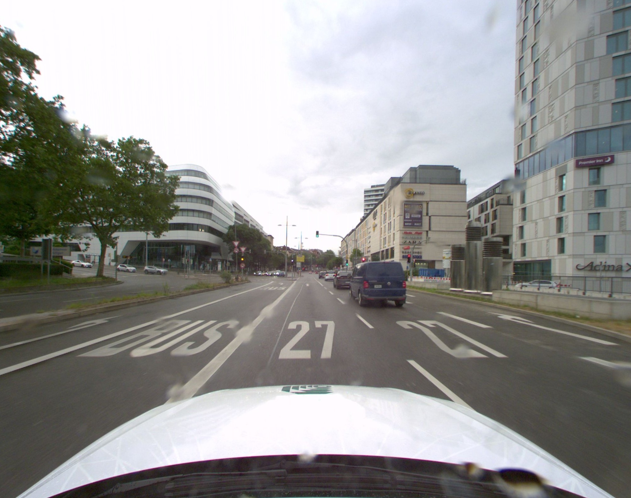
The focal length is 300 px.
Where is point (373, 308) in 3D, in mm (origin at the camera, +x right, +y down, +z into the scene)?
(2362, 2438, 12507)

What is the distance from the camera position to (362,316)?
33.2 feet

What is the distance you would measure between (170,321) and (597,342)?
1065cm

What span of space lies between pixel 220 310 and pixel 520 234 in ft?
182

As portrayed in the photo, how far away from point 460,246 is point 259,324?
15.5 metres

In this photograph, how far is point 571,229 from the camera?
4215 cm

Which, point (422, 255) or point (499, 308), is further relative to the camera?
point (422, 255)

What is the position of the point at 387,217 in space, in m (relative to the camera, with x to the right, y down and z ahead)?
(18.35, -7.96, 80.37)

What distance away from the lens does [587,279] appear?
40.5 metres

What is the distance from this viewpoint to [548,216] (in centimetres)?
4646

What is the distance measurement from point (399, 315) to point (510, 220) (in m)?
71.5

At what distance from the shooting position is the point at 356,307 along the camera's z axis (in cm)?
1276

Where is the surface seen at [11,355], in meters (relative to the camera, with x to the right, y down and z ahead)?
(-5.53, 1.91, 5.15)

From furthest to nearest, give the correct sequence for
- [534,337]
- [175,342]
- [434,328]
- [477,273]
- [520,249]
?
[520,249], [477,273], [434,328], [534,337], [175,342]

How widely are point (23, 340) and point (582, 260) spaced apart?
176ft

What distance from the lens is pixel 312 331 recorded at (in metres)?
7.56

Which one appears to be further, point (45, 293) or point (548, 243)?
point (548, 243)

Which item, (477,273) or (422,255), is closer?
(477,273)

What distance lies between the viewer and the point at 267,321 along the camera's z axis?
9.22m

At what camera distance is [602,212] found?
4056 centimetres

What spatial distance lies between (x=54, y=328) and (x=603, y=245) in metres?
54.5

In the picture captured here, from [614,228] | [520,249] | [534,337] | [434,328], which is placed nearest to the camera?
[534,337]

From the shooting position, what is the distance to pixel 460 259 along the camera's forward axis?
64.1 ft
